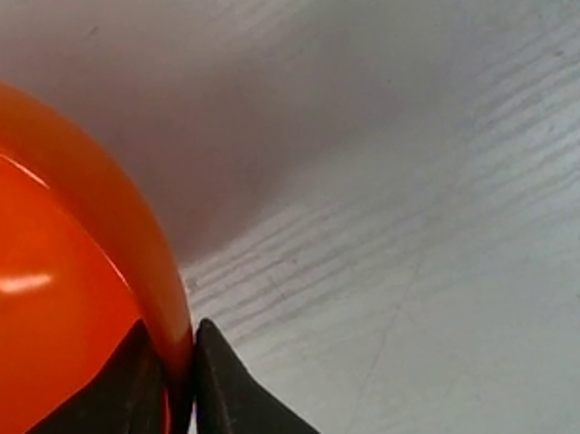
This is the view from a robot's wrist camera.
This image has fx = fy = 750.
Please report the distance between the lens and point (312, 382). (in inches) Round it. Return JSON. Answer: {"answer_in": 8}
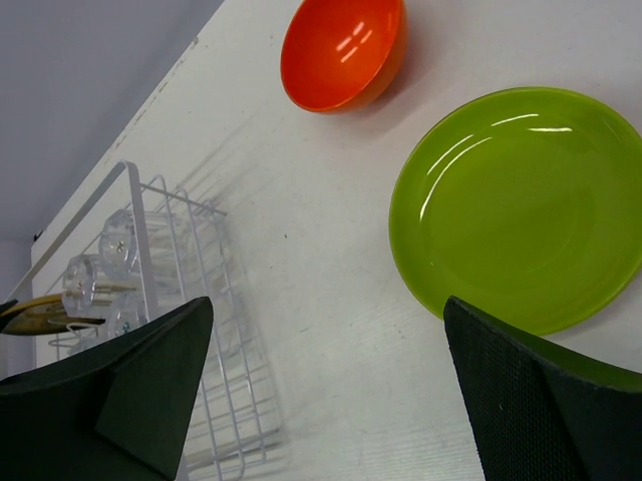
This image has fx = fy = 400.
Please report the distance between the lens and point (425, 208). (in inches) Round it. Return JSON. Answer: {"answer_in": 11}
